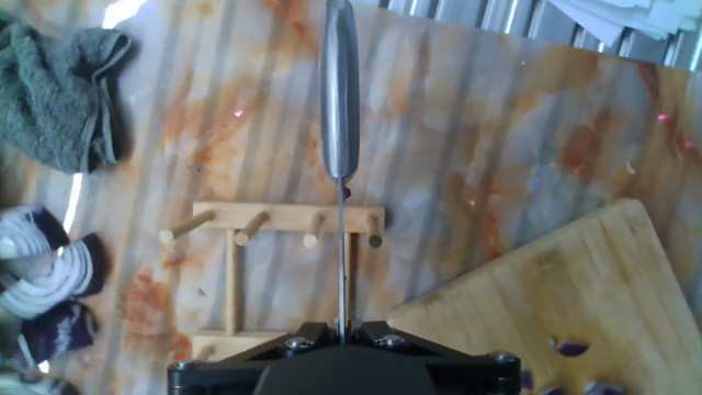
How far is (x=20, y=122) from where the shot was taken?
0.364 metres

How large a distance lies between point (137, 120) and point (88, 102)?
4.0cm

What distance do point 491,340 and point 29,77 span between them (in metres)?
0.407

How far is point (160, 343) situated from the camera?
42.7 cm

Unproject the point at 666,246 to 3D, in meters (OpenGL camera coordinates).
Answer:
(0.269, -0.046, -0.429)

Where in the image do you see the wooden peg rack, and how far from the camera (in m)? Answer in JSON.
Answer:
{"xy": [281, 217], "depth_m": 0.412}

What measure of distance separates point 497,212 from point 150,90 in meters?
0.303

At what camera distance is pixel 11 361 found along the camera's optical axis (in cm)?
41.6

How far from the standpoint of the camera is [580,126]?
415 mm

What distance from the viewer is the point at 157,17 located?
1.298 feet

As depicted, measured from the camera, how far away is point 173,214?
0.415 m

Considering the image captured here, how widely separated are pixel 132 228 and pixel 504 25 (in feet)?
1.147

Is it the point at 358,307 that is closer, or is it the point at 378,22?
the point at 378,22

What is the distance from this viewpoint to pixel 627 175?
16.56 inches

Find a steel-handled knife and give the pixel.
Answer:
(340, 99)

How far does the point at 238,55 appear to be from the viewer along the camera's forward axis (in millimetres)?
401

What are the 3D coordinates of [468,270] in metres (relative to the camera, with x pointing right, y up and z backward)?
(0.098, -0.067, -0.426)
